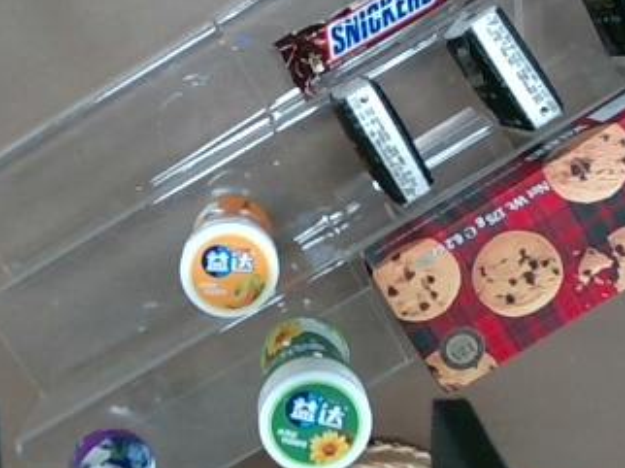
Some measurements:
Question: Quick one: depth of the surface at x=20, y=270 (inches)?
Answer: approximately 23.0 inches

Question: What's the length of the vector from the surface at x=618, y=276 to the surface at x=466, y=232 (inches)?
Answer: approximately 3.3 inches

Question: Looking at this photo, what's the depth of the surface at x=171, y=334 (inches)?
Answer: approximately 22.8 inches

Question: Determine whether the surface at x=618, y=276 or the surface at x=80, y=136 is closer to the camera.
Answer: the surface at x=618, y=276

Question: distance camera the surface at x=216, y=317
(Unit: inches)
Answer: approximately 17.2 inches

